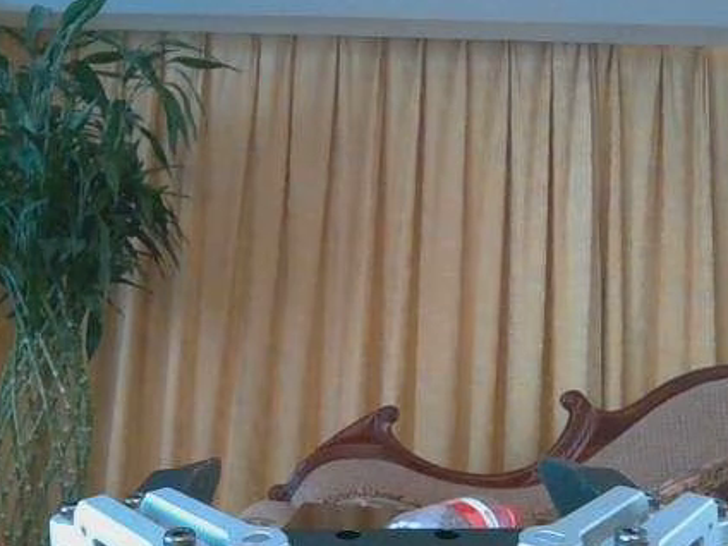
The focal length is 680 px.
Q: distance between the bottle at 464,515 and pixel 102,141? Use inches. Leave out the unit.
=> 74.8
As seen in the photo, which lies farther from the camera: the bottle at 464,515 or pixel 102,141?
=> pixel 102,141
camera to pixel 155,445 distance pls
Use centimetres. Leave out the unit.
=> 251.9
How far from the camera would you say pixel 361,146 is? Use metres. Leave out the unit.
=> 2.703
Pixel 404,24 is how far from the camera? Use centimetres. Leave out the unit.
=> 263.6
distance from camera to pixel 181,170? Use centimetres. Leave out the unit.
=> 269.9
